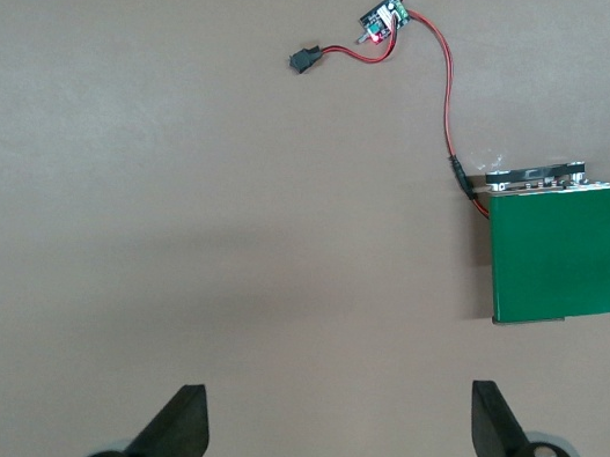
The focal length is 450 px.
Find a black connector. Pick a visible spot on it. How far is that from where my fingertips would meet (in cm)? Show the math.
Where the fingertips would meet: pixel (342, 393), depth ≈ 16.4 cm
Black connector: pixel (303, 59), depth ≈ 52.1 cm
Ahead = object depth − fingertip depth = 52.1 − 16.4 = 35.7 cm
Right of the fingertips ≈ -6.7 cm
Down from the fingertips ≈ -25.4 cm
Straight-line distance = √(ahead² + right² + down²) = √(35.7² + (-6.7)² + (-25.4)²) = 44.3 cm
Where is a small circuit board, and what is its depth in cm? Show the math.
Pixel: (375, 22)
Edges: (357, 39), (403, 6)
Size in pixels = √((403 − 357)² + (39 − 6)²) = 57 px
Actual size ≈ 6.4 cm
Distance from the camera = focal length × actual size / size in pixels = 450 × 6.4 / 57 = 50.5 cm
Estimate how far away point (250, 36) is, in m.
0.527
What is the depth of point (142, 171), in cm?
55.6
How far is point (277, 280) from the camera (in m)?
0.583
